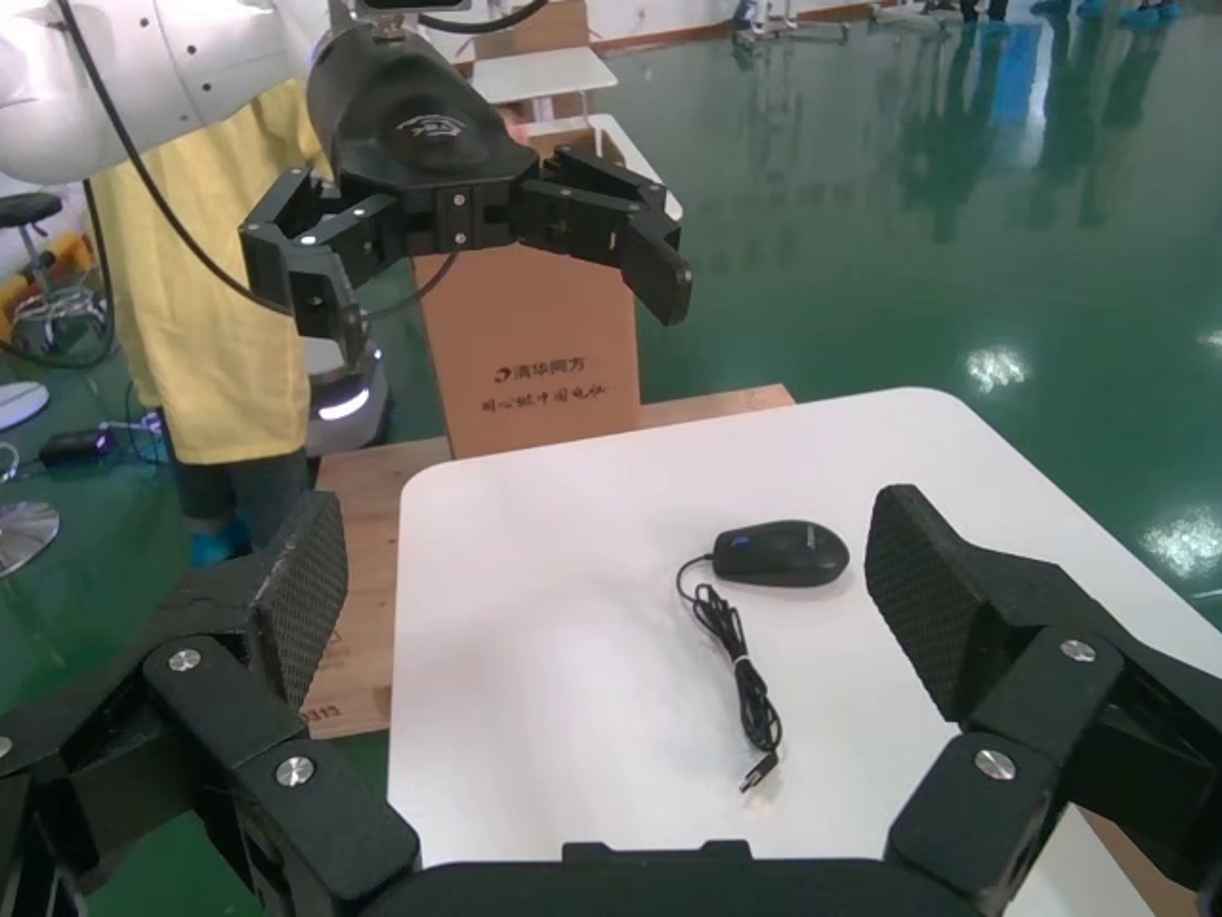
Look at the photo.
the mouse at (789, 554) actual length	4 inches
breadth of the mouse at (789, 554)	2 inches
